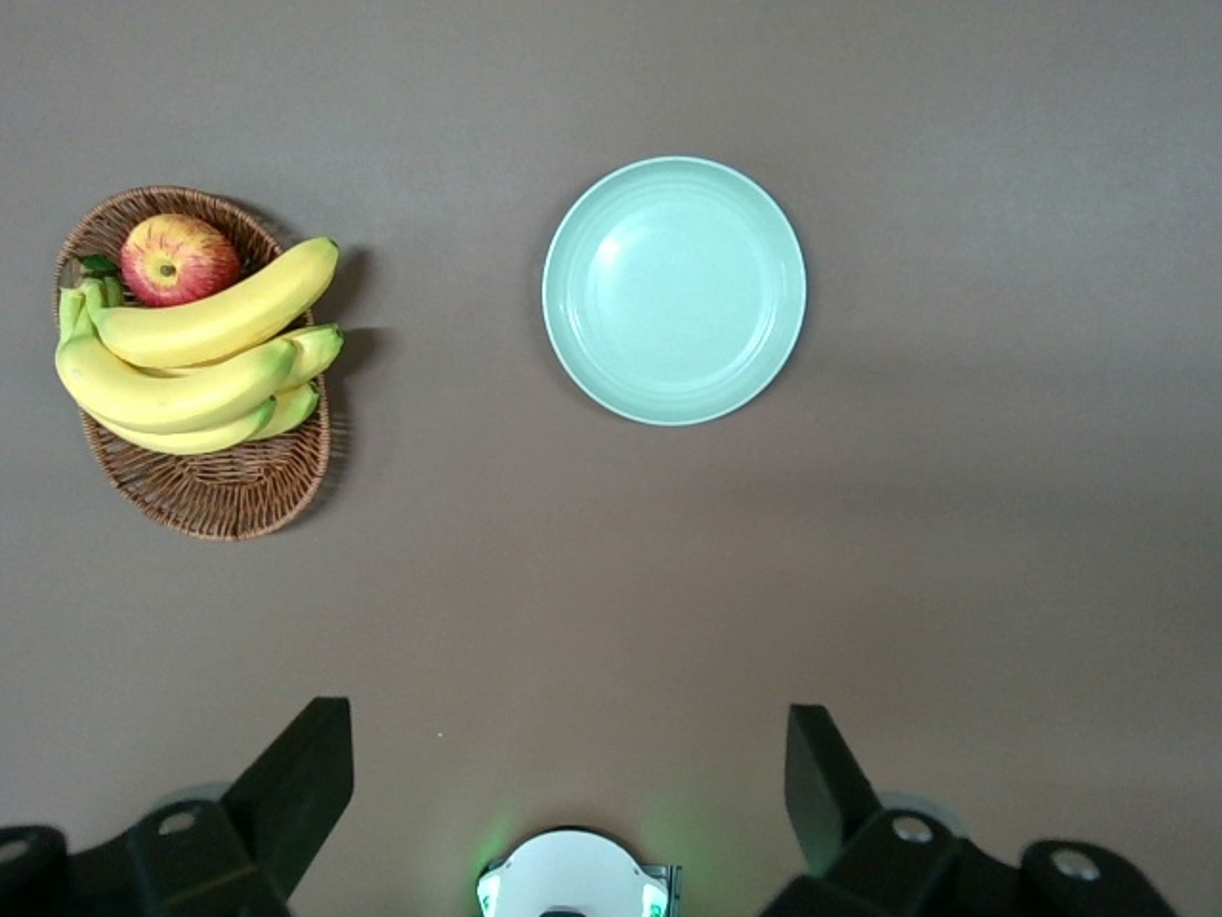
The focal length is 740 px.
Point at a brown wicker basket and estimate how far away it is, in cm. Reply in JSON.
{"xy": [212, 490], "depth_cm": 63.0}
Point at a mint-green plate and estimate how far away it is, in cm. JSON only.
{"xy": [674, 293], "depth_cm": 57.9}
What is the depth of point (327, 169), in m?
0.566
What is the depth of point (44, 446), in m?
0.636
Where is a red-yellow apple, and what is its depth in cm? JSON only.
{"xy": [180, 258], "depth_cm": 52.0}
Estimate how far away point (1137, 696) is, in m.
0.663
